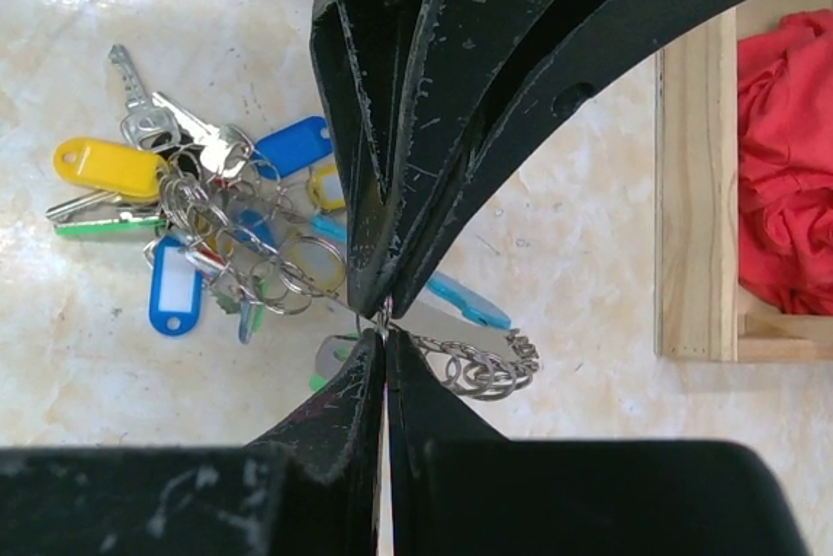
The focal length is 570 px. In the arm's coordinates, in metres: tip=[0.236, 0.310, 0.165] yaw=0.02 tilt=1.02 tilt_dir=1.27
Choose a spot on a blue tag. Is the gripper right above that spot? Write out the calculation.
Blue tag: pixel (177, 282)
Going straight down, the gripper lands at: (255, 323)
Gap right in the image ≈ -0.037 m
Gap up in the image ≈ 0.020 m
Image right, in the arm's axes = (cos(yaw), sin(yaw)) = (cos(0.02), sin(0.02)) = (1.000, 0.020)
Image up, in the arm's axes = (-sin(yaw), cos(yaw)) = (-0.020, 1.000)
Move = gap right * image right + gap up * image up = -0.037 * (1.000, 0.020) + 0.020 * (-0.020, 1.000) = (-0.037, 0.019) m
Target = tip + move = (0.236, 0.310) + (-0.037, 0.019) = (0.199, 0.329) m
Length of the move = sqrt((-0.037)^2 + 0.019^2) = 0.042 m
Lined up (within 0.02 m)? 0.042 >= 0.02, so no
